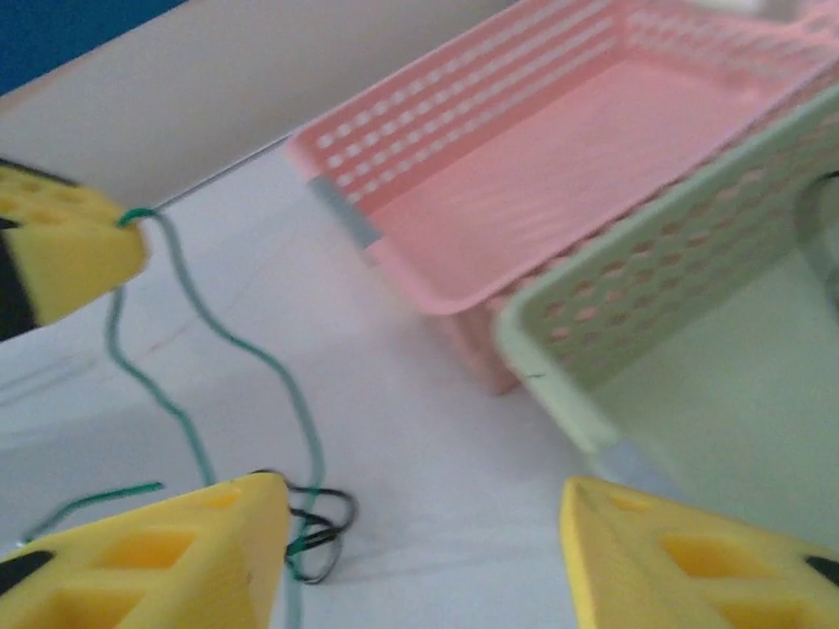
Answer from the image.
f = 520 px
* **distance camera to the pink basket @ 502,150:** 39 cm
* **left/right shift for the pale green basket @ 679,256:** right: 11 cm
* **the pink basket @ 502,150 offset left or right of the fingertips:** right: 6 cm
* **remaining stroke from fingertips to the pale green basket @ 679,256:** 14 cm
